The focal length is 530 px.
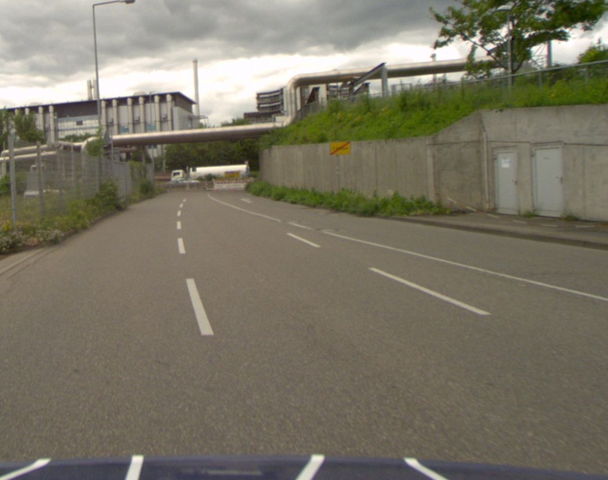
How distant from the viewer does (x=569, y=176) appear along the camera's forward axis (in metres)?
16.3

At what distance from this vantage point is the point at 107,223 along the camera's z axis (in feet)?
64.9

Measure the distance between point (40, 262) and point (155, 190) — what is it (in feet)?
103

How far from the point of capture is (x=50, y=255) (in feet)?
36.7

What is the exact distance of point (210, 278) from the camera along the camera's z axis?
8.47 meters

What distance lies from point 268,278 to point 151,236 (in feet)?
21.5

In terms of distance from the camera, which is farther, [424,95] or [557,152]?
[424,95]

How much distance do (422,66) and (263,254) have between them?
40.3 m

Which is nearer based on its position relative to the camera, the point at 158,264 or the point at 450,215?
the point at 158,264

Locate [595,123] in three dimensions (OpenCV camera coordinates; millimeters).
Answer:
(6578, -2915, 15422)

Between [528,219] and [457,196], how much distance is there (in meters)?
3.53

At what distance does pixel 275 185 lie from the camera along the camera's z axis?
35.4 metres

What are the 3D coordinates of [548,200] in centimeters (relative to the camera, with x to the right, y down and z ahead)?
(617, -118, 1722)

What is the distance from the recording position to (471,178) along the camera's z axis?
1955 cm

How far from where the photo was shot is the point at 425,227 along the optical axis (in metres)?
16.8

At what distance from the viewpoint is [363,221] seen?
18472 millimetres

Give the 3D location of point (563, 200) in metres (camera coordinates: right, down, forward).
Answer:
(6.33, -1.14, 16.71)

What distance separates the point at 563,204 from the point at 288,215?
842 cm

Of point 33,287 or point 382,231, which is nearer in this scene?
point 33,287

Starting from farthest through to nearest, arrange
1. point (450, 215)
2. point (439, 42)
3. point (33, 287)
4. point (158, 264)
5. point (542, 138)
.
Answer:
1. point (439, 42)
2. point (450, 215)
3. point (542, 138)
4. point (158, 264)
5. point (33, 287)

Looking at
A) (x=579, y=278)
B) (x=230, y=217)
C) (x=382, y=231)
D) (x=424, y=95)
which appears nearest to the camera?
(x=579, y=278)

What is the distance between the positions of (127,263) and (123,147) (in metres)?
43.2

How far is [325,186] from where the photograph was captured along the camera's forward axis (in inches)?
1197
